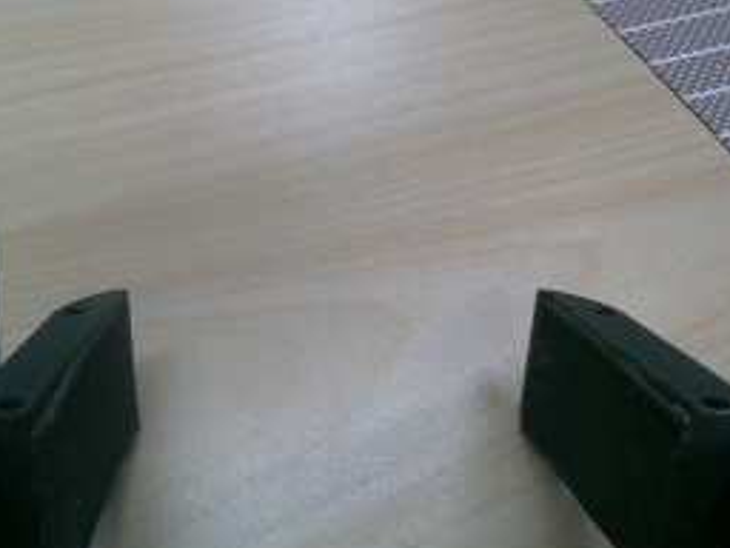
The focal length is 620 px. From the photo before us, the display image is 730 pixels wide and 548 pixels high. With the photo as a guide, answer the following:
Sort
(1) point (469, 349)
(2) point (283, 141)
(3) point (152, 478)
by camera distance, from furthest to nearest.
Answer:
(2) point (283, 141)
(1) point (469, 349)
(3) point (152, 478)

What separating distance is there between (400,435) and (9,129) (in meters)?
0.108

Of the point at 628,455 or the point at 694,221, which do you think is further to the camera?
the point at 694,221

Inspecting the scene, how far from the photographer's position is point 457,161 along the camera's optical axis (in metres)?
0.141

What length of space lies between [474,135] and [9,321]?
0.106m

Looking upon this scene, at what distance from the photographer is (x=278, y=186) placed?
13.1 centimetres

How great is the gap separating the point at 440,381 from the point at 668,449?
0.154 ft

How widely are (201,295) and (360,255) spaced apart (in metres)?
0.032

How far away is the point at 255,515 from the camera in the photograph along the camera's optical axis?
9.5 centimetres

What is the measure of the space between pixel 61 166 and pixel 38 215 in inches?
0.52

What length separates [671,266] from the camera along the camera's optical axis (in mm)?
132

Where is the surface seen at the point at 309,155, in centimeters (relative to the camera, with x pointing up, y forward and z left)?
(2.6, 13.6, 1.3)

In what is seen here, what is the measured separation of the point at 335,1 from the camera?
0.166 meters

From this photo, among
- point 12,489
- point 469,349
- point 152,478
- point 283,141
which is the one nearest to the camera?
point 12,489

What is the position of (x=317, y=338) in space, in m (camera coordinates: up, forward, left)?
(-0.012, 0.113, 0.009)

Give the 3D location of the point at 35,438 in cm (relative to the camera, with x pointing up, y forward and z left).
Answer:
(-1.7, 5.9, 3.4)

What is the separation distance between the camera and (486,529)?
0.327 feet

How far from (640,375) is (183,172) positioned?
0.311 feet

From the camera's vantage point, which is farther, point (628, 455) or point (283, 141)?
point (283, 141)

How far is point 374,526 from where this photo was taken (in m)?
0.097

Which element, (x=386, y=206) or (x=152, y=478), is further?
(x=386, y=206)

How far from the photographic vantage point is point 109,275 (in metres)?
0.114

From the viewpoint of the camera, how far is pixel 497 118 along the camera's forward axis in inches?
5.89
